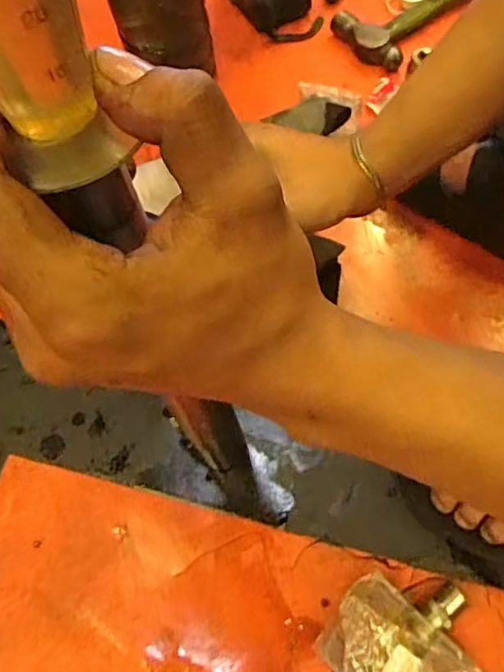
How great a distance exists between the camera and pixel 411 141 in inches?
13.38

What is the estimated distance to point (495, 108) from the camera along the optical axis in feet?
1.059

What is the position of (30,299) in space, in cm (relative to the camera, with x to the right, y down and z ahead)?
(-5.2, -1.1, 15.2)

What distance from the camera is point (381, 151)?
0.346 metres

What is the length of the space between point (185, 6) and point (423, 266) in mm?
335

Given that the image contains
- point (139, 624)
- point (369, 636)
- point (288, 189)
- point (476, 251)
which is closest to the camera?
point (288, 189)

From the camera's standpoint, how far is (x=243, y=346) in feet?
0.598

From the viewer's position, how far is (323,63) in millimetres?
654

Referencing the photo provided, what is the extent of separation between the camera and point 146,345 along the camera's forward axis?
168 millimetres

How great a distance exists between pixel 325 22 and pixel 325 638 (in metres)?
0.618

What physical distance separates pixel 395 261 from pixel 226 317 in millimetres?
409

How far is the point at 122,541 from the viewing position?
1.618 ft

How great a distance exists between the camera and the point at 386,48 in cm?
63.3

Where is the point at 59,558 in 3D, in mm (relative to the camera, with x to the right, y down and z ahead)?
(-136, 153, 494)

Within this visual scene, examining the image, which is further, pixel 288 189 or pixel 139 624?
pixel 139 624

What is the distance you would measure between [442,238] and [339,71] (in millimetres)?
241

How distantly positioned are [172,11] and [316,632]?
52.8 centimetres

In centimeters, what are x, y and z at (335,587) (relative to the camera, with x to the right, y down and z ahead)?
(6.2, 16.9, 46.6)

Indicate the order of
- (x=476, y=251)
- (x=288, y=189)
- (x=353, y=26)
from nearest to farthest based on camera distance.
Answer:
(x=288, y=189), (x=476, y=251), (x=353, y=26)

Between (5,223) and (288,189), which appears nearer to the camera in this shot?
(5,223)

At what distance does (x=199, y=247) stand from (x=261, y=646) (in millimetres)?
361

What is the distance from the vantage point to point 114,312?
158 mm
